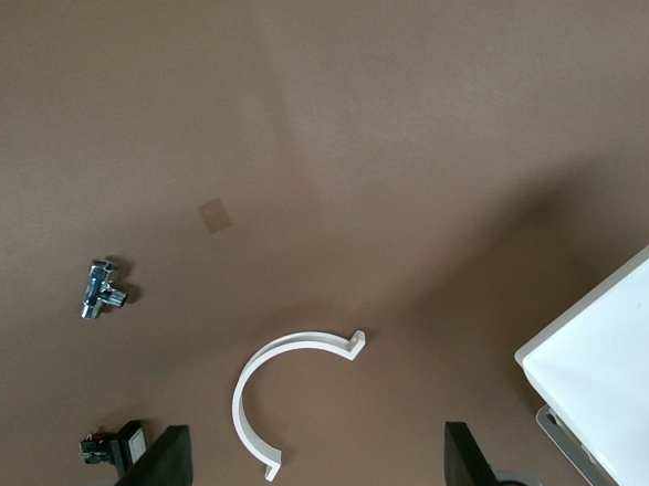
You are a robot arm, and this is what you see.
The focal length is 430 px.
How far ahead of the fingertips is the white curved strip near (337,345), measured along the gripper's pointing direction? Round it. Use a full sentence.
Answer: Projected onto the approach axis, the distance from the fingertips to the white curved strip near (337,345) comes to 11in.
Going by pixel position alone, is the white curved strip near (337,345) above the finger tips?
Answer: Yes.
